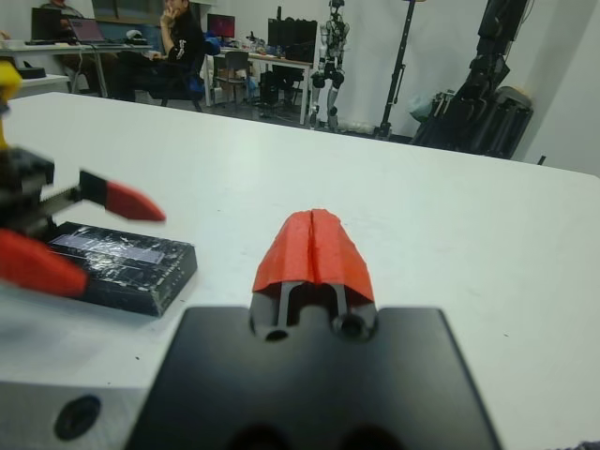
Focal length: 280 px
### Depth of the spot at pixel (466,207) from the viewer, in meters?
about 0.402 m

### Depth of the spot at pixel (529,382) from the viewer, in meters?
about 0.186 m

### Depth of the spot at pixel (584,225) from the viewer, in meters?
about 0.401 m

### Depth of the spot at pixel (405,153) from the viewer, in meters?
about 0.589 m

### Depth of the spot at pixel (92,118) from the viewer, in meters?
about 0.556 m

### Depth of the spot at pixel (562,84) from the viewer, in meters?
about 1.733 m

